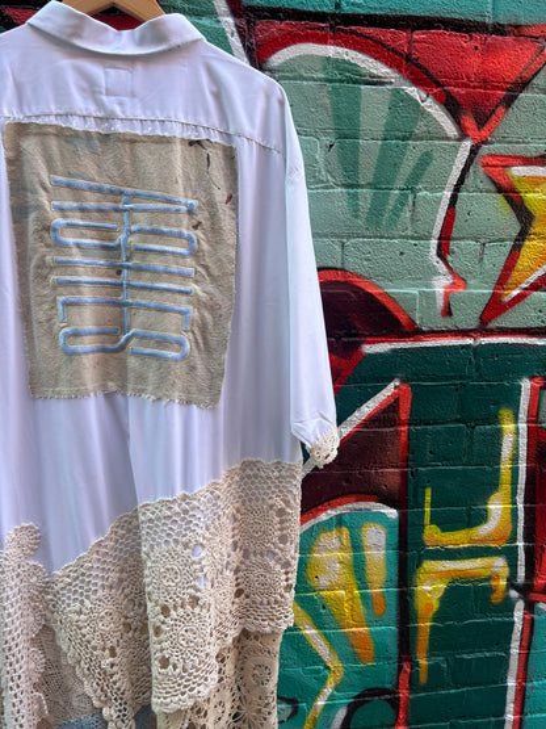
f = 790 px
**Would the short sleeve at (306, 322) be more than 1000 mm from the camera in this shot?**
No.

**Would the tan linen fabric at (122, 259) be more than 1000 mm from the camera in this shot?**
No.

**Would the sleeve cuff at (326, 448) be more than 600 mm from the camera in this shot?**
Yes.

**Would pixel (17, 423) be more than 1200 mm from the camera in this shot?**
No.

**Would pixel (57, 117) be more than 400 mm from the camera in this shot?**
Yes.

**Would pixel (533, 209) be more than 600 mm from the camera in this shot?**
Yes.

